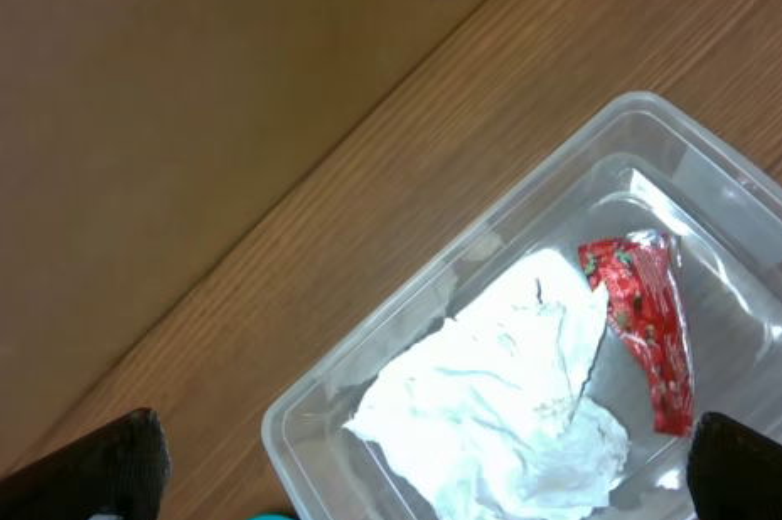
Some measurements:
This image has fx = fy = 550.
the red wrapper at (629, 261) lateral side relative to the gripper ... right
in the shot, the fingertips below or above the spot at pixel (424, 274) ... below
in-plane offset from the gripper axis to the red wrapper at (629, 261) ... right: 0.136 m; down: 0.096 m
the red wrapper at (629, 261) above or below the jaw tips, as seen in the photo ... above
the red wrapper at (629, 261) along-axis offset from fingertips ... 0.259 m
